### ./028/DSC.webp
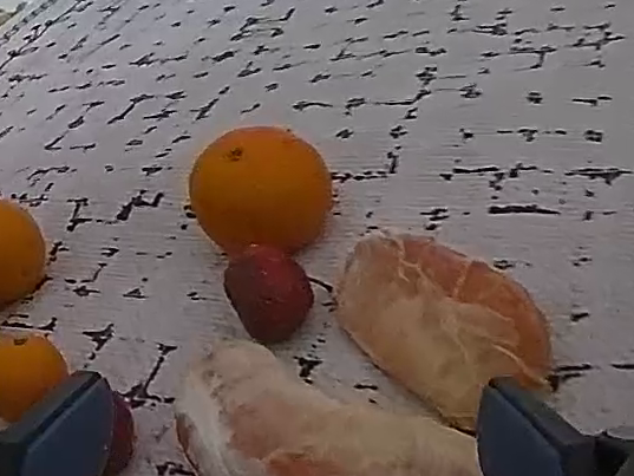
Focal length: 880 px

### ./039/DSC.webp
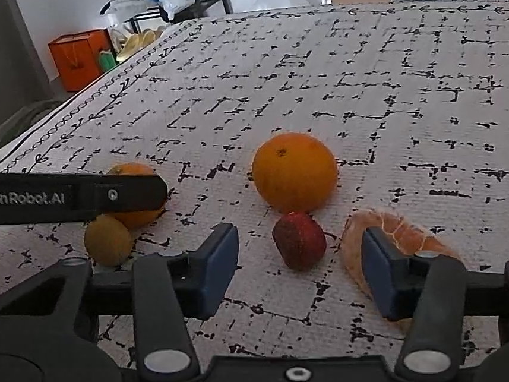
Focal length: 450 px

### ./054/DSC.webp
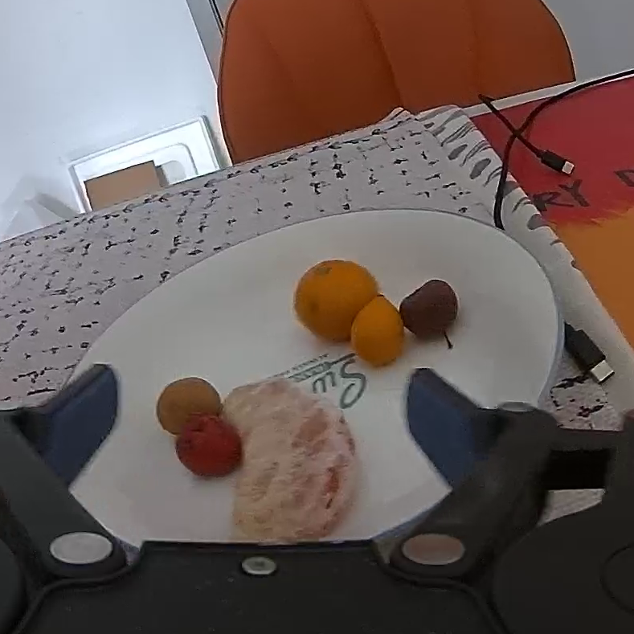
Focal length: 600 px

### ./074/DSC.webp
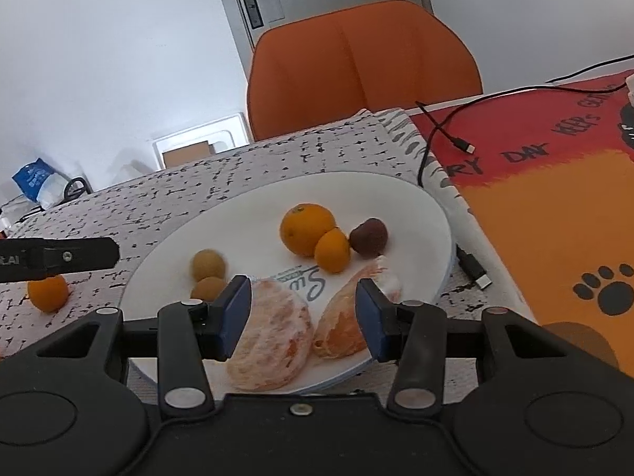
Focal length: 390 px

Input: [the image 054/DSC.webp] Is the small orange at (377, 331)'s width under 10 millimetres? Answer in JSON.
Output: {"value": false}
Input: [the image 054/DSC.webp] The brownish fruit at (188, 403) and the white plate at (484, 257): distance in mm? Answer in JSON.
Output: {"value_mm": 138}
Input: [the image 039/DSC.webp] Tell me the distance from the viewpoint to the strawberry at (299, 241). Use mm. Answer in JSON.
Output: {"value_mm": 184}
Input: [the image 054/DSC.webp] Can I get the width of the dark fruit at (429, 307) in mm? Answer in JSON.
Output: {"value_mm": 25}
